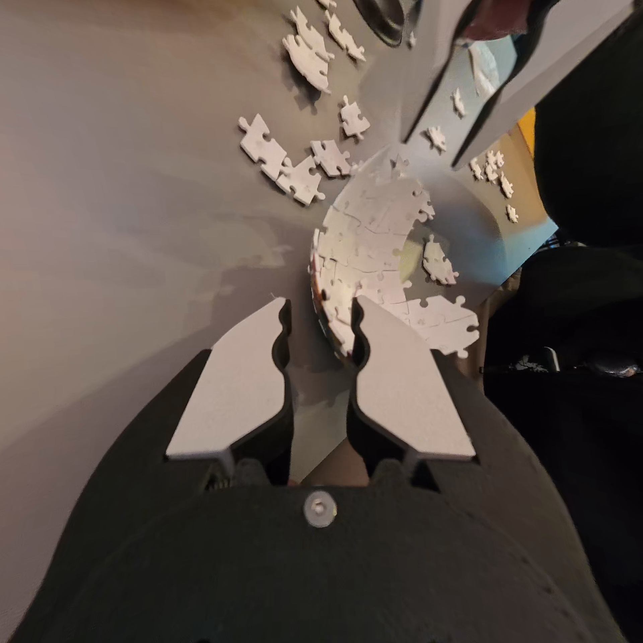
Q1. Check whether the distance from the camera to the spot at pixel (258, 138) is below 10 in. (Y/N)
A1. Y

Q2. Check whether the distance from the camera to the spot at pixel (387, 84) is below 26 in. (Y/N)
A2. Y

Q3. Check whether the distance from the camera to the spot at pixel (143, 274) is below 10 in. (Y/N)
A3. Y

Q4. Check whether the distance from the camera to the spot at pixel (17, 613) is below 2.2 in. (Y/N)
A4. N

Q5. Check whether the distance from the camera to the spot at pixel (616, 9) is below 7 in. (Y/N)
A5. Y

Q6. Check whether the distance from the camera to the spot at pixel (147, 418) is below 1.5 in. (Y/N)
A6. N

